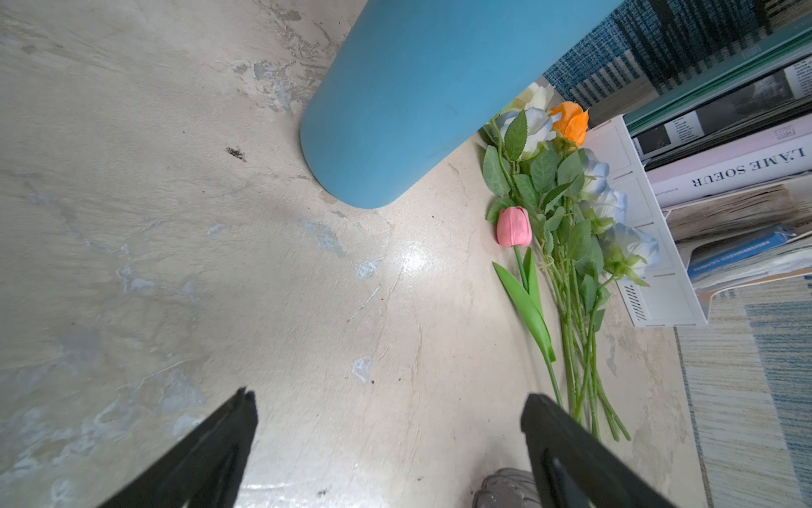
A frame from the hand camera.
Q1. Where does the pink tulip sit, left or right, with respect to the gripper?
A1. right

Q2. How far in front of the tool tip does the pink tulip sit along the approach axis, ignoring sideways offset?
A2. about 222mm

